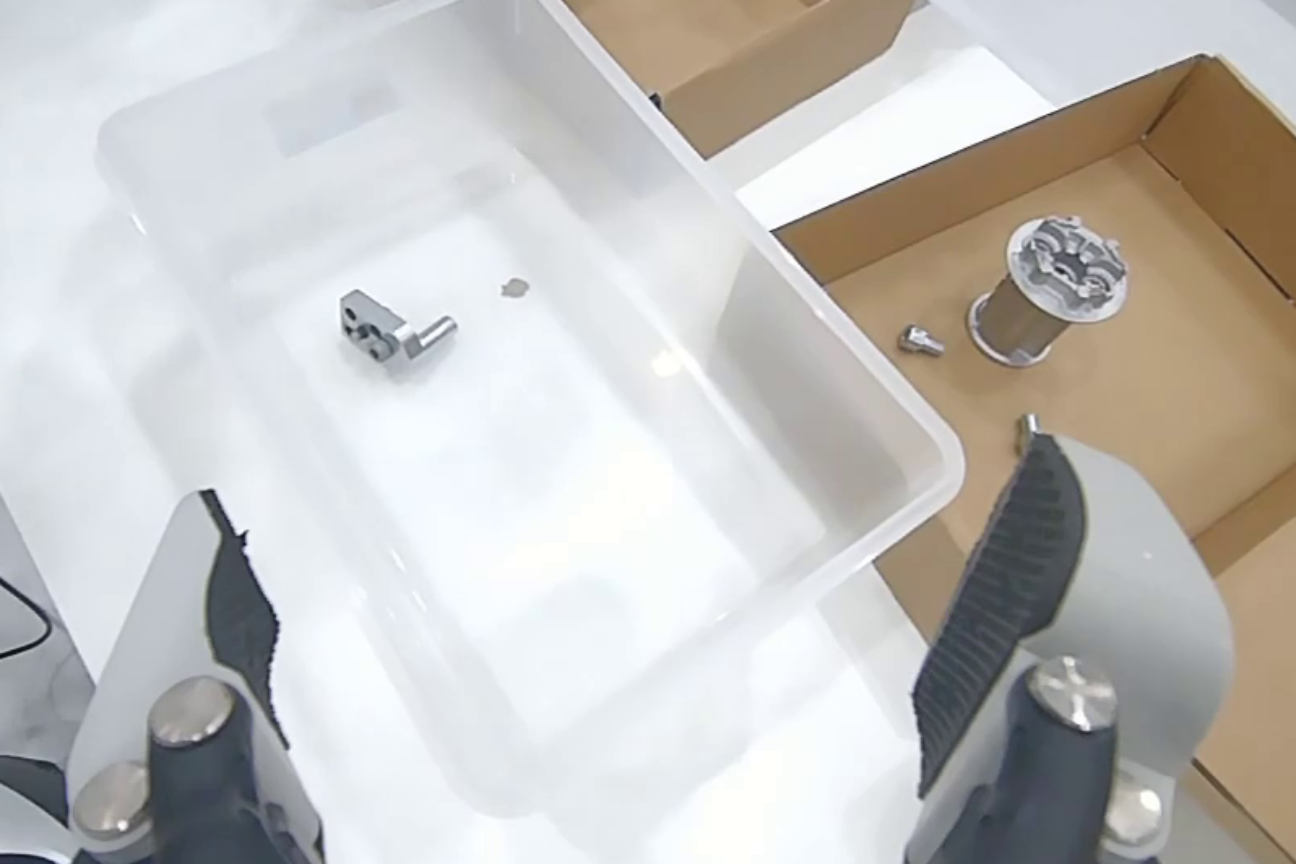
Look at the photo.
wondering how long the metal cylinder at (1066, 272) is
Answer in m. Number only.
0.078

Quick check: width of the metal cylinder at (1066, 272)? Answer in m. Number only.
0.048

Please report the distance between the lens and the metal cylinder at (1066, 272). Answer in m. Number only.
0.348

